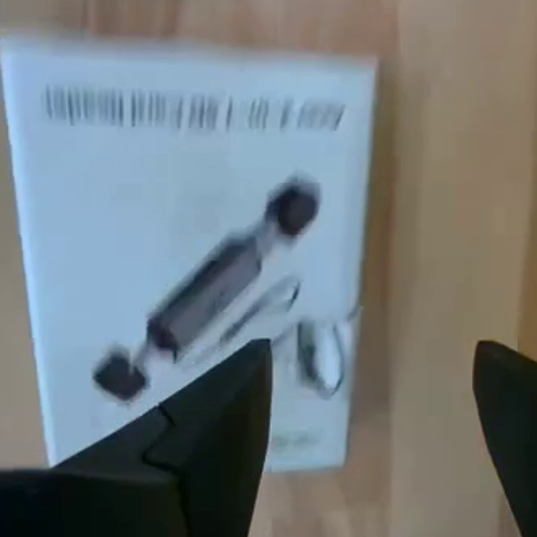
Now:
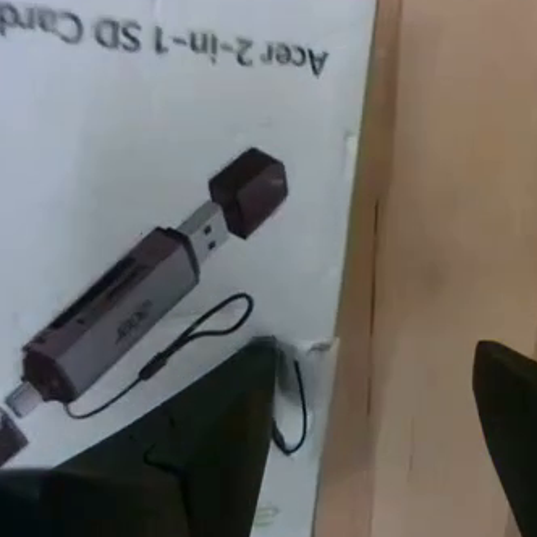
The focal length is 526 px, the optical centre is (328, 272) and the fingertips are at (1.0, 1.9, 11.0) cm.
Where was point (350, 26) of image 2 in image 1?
[357, 88]
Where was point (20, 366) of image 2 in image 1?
[145, 331]
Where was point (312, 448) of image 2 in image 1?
[345, 392]
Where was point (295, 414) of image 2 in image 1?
[334, 364]
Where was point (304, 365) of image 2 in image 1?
[340, 329]
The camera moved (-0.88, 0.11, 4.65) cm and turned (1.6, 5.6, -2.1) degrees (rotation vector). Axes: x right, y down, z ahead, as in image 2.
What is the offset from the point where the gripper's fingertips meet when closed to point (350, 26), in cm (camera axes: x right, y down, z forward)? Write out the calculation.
Same point in image 1: (357, 88)
Lens distortion: small
Corrected for the turn = (357, 88) rotated by (-1.6, -5.6, 2.1) degrees = (312, 105)
Disparity in y = 105 − 26 = 79 px
Pixels from centre = 105 − 272 = -167 px
Depth = (focal length × move down − pixels from centre × move ahead) ÷ disparity = (526 × 0.11 − (-167) × 4.65) ÷ 79 = (57.86 − (-776.55)) ÷ 79 = 834.41 ÷ 79 = 10.6 cm
Right of the camera = (x − centre x) × depth ÷ focal length = (350 − 328) × 10.6 ÷ 526 = 0.4 cm
Down from the camera = (y − centre y) × depth ÷ focal length = (26 − 272) × 10.6 ÷ 526 = -5.0 cm
From the fingertips = (right, down, depth) − fingertips = (0.4, -5.0, 10.6) − (1.0, 1.9, 11.0) = (-0.6, -6.9, -0.4) cm
Between the fingers? no
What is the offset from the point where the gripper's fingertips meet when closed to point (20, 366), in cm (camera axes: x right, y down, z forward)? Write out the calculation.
Same point in image 1: (145, 331)
Lens distortion: small
Corrected for the turn = (145, 331) rotated by (-1.6, -5.6, 2.1) degrees = (82, 341)
Disparity in x = 82 − 20 = 62 px
Pixels from centre = 82 − 328 = -246 px
Depth = (focal length × move right − pixels from centre × move ahead) ÷ disparity = (526 × (-0.88) − (-246) × 4.65) ÷ 62 = (-462.88 − (-1143.9)) ÷ 62 = 681.02 ÷ 62 = 11.0 cm
Right of the camera = (x − centre x) × depth ÷ focal length = (20 − 328) × 11.0 ÷ 526 = -6.4 cm
Down from the camera = (y − centre y) × depth ÷ focal length = (366 − 272) × 11.0 ÷ 526 = 2.0 cm
From the fingertips = (right, down, depth) − fingertips = (-6.4, 2.0, 11.0) − (1.0, 1.9, 11.0) = (-7.4, 0.1, 0.0) cm
Between the fingers? no
